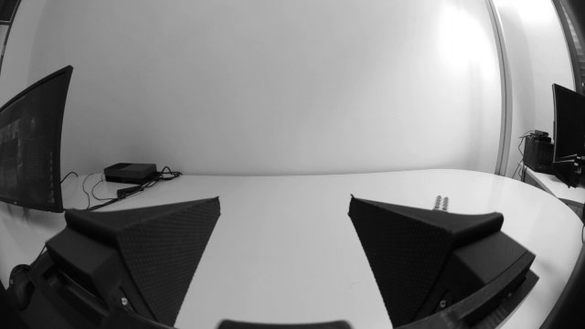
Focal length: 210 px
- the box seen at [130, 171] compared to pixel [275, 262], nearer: pixel [275, 262]
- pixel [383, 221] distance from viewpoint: 74 millimeters
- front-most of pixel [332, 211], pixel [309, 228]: pixel [309, 228]
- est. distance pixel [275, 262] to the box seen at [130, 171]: 674 millimeters
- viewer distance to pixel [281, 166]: 802 millimeters
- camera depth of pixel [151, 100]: 732 millimeters
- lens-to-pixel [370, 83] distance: 743 millimeters
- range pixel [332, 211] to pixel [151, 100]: 805 millimeters
